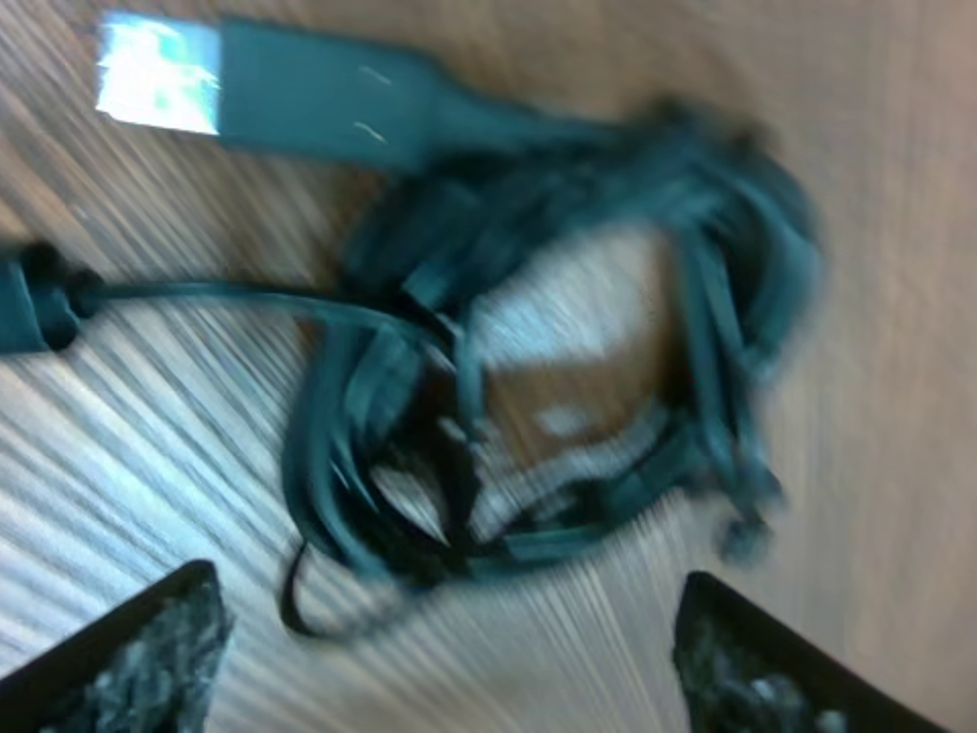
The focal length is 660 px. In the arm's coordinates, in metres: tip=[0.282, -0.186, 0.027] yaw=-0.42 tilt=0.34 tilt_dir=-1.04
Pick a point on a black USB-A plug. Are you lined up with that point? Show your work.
Black USB-A plug: at (318, 94)
Where the gripper would land: (396, 429)
Gap right in the image ≈ -0.008 m
Gap up in the image ≈ 0.061 m
Image right, in the arm's axes = (cos(yaw), sin(yaw)) = (cos(-0.42), sin(-0.42)) = (0.913, -0.408)
Image up, in the arm's axes = (-sin(yaw), cos(yaw)) = (0.408, 0.913)
Move = gap right × image right + gap up × image up = -0.008 × (0.913, -0.408) + 0.061 × (0.408, 0.913) = (0.018, 0.059) m
New position = tip + move = (0.282, -0.186) + (0.018, 0.059) = (0.300, -0.127) m
Length of the move = √(0.018² + 0.059²) = 0.062 m
Lined up (within 0.02 m)? 0.062 ≥ 0.02, so no
